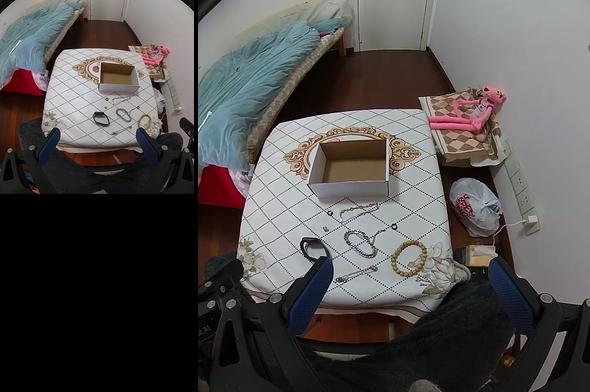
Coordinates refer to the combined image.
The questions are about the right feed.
Query: Tell me which of the white plastic bag at (475, 208) and point (360, 60) is more distant from the lens. Tell me briefly.
Result: Point (360, 60) is further.
Query: Depth reading at the diamond-pattern cloth at (412, 199)? In metres, please. Tell me briefly.
Result: It's roughly 0.436 m from the lens.
Query: Which one is more distant from the lens: the pink plush toy at (481, 113) or point (264, 244)? Tell me briefly.
Result: The pink plush toy at (481, 113) is the farther one.
Query: Is the separation between point (289, 68) and the camera under 0.52 m? Answer yes or no.
Result: No.
Query: distance from camera to point (297, 198)? In metres, please. Tell me briefly.
Result: It's about 0.436 m away.
Query: Please report the distance between the lens and point (295, 114). In metres, please. Tell me briefly.
Result: 1.259 m.
Query: I'd like the distance from the camera to point (474, 292). In metres, please. Tell me briefly.
Result: I'd say 0.314 m.
Query: Depth of point (416, 61) from the viewer? In metres, please. Tell me briefly.
Result: Somewhere near 1.711 m.
